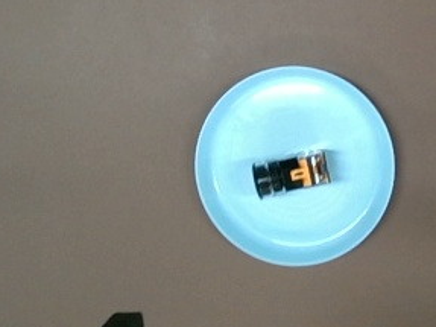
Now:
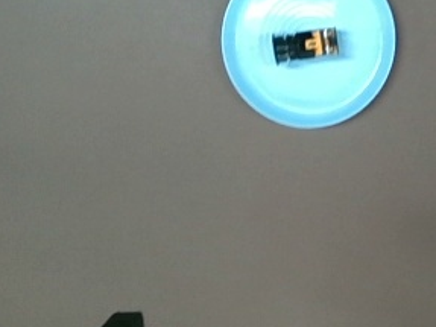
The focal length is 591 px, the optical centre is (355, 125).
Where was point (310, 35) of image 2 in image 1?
[296, 164]
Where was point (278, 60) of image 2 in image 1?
[261, 193]
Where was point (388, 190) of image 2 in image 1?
[399, 326]
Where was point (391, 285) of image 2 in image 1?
out of view
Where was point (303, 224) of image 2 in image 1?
out of view
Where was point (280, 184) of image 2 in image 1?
out of view
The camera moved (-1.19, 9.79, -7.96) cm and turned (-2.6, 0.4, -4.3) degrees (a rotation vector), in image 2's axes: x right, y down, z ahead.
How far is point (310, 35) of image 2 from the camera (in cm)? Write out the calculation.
Same point in image 1: (296, 164)
Lens distortion: small
With the camera's turn undone = (296, 164) rotated by (2.6, -0.4, 4.3) degrees = (290, 132)
Disparity in y = 132 - 35 = 97 px
Pixels from centre = 132 - 125 = 7 px
Depth = (focal length * move down - pixels from centre * move ahead) / disparity = (591 * 9.79 - 7 * (-7.96)) / 97 = (5785.89 - (-55.72)) / 97 = 5841.61 / 97 = 60.2 cm
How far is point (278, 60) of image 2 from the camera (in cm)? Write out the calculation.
Same point in image 1: (261, 193)
Lens distortion: small
With the camera's turn undone = (261, 193) rotated by (2.6, -0.4, 4.3) degrees = (253, 159)
Disparity in y = 159 - 60 = 99 px
Pixels from centre = 159 - 125 = 34 px
Depth = (focal length * move down - pixels from centre * move ahead) / disparity = (591 * 9.79 - 34 * (-7.96)) / 99 = (5785.89 - (-270.64)) / 99 = 6056.53 / 99 = 61.2 cm
